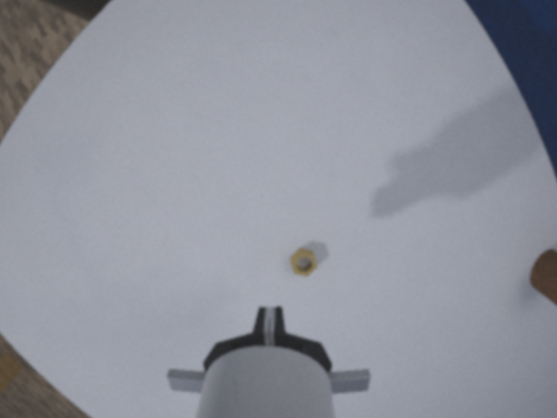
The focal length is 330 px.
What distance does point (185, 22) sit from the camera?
0.686 ft

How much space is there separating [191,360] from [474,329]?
0.30 metres

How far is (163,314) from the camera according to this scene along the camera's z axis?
276 mm

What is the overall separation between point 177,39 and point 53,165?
152mm

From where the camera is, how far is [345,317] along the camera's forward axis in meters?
0.28

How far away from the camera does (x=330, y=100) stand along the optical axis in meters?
0.23

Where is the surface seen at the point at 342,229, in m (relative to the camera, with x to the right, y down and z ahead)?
(0.051, 0.017, 0.255)

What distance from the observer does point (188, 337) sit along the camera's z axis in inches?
11.13

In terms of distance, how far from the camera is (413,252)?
0.26 m

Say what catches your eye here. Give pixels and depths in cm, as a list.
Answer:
- nut [303,269]: 25.8 cm

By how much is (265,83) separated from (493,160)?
0.20 metres

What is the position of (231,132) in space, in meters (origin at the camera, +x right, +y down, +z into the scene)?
(-0.035, -0.056, 0.233)

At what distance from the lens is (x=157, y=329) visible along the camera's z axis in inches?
11.04

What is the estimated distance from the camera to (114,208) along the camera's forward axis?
24.7 cm
